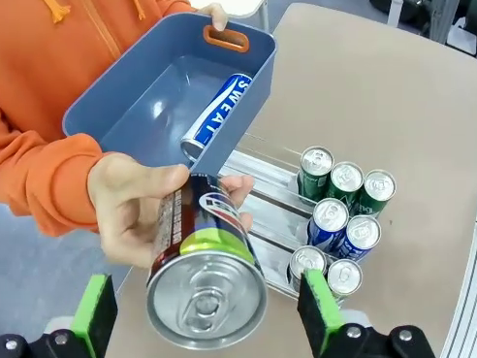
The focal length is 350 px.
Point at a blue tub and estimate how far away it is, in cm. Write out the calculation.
Location: (143, 104)
Opposite edges: (113, 65), (255, 116)
Apparent span = √((255 − 113)² + (116 − 65)²) = 151 px
Real span ≈ 21.4 cm
Distance from the camera = focal length × real span / apparent span = 350 × 21.4 / 151 = 49.6 cm
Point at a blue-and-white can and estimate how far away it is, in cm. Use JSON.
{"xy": [190, 145], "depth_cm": 43.6}
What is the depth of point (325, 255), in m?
0.467
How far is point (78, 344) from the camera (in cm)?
9.3
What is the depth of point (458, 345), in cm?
54.8
